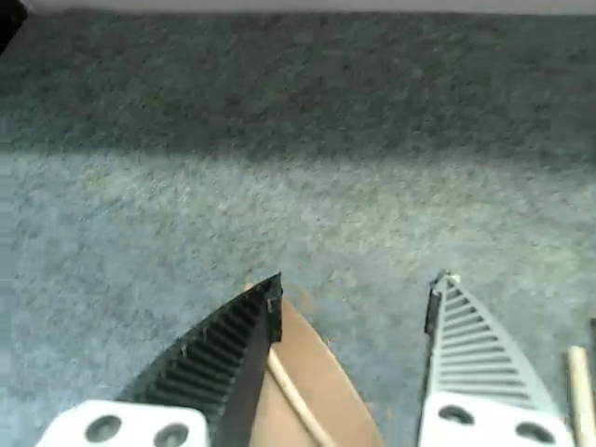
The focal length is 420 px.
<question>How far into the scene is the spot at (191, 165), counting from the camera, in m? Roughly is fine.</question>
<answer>The spot at (191, 165) sits 0.22m from the camera.</answer>
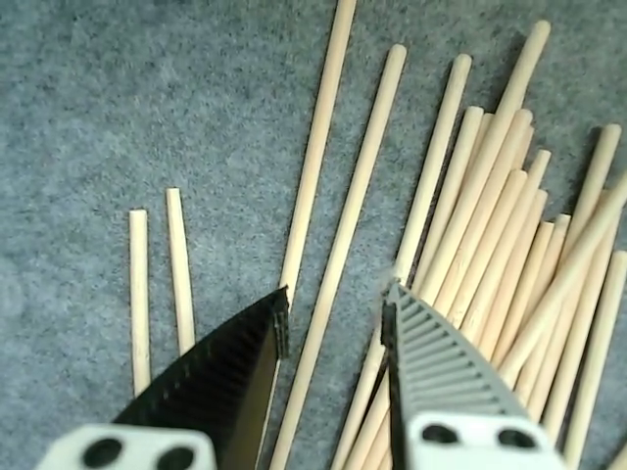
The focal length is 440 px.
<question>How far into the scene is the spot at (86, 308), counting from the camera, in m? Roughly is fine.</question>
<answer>The spot at (86, 308) sits 0.16m from the camera.</answer>
